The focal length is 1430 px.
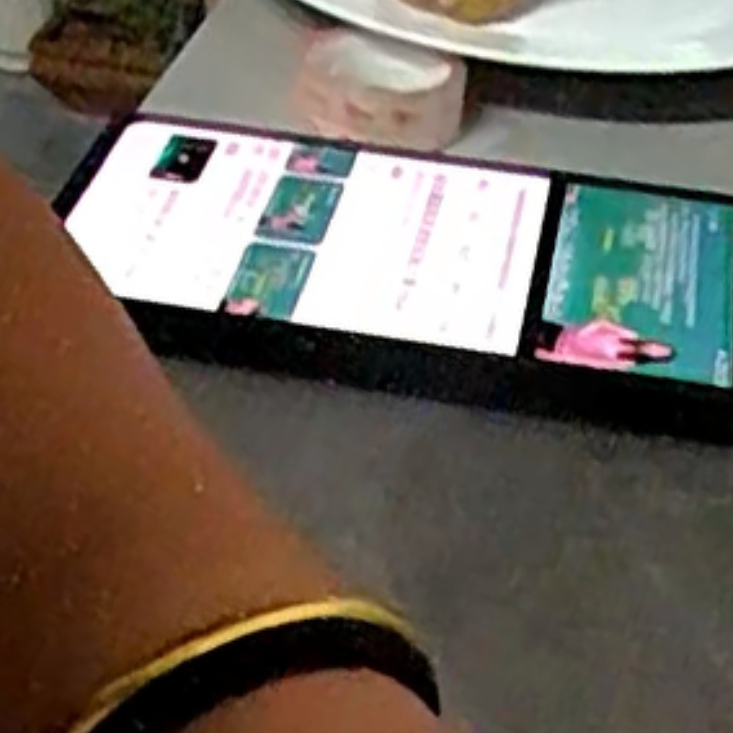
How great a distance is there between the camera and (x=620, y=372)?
28.6 centimetres

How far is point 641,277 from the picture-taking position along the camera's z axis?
12.15 inches

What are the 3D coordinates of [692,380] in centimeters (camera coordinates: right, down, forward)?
(6.6, 0.3, 28.6)

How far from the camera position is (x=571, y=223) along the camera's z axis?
0.329m

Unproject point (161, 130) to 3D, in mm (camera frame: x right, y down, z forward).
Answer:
(-49, -56, 349)

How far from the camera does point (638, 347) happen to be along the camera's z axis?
0.956ft

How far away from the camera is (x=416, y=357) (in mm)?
290

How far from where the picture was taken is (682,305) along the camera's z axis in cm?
30.3

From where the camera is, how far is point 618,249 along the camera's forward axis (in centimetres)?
31.9

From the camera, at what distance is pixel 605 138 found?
388 mm

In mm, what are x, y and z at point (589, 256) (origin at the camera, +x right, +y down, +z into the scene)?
(50, -24, 318)

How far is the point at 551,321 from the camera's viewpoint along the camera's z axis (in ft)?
0.981
